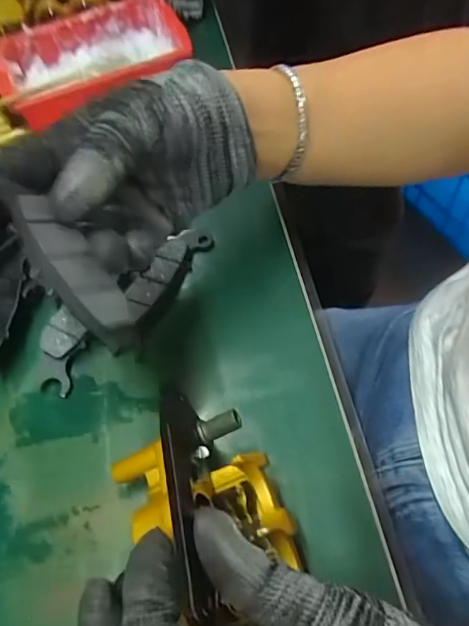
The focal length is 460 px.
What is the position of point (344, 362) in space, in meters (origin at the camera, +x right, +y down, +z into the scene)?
(0.114, 0.053, 0.473)

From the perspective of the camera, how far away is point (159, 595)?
156 millimetres

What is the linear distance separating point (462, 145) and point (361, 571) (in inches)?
11.14

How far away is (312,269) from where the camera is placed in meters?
0.78

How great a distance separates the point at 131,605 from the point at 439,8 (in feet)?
1.87

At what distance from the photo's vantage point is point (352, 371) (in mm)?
461

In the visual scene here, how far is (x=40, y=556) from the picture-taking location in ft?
0.79

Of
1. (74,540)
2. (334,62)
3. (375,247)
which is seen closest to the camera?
(74,540)

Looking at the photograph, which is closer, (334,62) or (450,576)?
(450,576)

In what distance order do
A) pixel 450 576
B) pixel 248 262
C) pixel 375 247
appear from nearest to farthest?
pixel 450 576
pixel 248 262
pixel 375 247

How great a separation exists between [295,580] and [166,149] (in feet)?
0.65

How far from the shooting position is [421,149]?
12.70 inches

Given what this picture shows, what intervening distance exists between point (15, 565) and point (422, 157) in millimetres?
354

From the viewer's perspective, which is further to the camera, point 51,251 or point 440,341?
point 440,341

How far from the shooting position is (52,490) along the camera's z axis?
0.847 feet

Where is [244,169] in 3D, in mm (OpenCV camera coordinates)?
(6, -81, 274)

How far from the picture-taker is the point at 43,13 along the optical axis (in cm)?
43.3

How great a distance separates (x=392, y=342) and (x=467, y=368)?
0.20m

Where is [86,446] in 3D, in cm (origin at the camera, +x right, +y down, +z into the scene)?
(-8.7, 7.9, 27.1)

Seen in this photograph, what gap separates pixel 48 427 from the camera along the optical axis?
279 millimetres

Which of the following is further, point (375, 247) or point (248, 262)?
point (375, 247)

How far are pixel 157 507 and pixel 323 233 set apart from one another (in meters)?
0.61

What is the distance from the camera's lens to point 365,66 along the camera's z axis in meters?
0.30
